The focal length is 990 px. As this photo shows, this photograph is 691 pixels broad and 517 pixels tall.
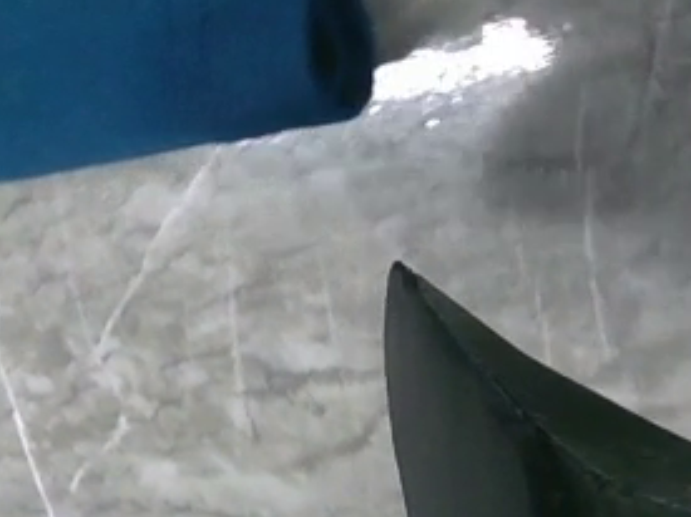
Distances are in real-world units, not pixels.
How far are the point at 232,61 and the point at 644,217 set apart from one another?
0.066m

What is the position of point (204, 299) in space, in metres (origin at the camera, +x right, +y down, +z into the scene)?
(-0.029, 0.008, 0.204)

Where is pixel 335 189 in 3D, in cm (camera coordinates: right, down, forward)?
(-0.2, -1.2, 17.4)

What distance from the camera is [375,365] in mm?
195

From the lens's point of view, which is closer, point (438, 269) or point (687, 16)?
point (687, 16)

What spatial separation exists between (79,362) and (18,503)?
0.079 metres

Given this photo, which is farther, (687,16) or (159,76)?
(159,76)

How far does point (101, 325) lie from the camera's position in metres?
0.224

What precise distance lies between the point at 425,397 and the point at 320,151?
0.062 m

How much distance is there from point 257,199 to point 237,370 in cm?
4.7

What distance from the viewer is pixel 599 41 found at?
14.0 cm

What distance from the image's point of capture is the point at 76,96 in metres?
0.174

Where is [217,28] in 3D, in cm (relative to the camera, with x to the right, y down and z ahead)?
(-2.0, -3.6, 15.1)

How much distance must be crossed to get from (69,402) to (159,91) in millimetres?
115

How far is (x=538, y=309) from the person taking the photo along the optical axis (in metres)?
0.171

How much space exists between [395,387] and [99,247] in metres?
0.092

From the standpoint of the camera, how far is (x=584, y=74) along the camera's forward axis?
144mm

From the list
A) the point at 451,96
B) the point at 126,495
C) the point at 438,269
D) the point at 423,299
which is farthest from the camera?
the point at 126,495

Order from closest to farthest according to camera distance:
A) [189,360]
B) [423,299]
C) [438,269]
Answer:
[423,299] < [438,269] < [189,360]

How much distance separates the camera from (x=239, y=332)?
20.5cm

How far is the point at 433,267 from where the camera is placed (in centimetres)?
17.5

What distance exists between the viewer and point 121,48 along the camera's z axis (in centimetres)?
16.4

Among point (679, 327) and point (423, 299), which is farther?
point (679, 327)
